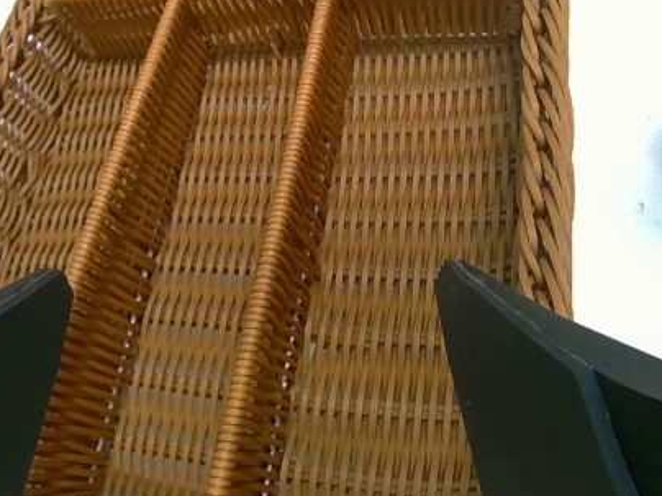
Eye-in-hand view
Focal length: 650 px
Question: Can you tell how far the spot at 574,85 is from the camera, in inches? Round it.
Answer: 12 in

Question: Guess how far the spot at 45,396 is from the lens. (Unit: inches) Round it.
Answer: 5 in

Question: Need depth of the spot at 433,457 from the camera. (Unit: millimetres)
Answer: 255 mm

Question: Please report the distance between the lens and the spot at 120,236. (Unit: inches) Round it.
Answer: 11 in

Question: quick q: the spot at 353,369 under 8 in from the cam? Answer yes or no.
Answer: no

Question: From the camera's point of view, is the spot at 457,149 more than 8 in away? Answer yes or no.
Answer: yes

